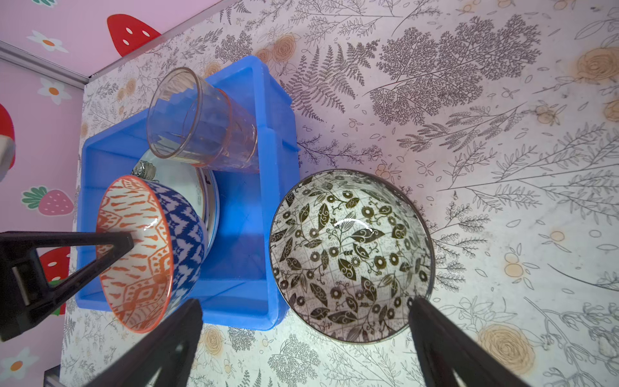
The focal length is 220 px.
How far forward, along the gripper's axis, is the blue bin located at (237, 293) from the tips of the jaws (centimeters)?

11.4 centimeters.

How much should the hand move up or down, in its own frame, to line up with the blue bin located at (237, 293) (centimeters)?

Down 12.9 centimeters.

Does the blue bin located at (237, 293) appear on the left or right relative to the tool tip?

Left.

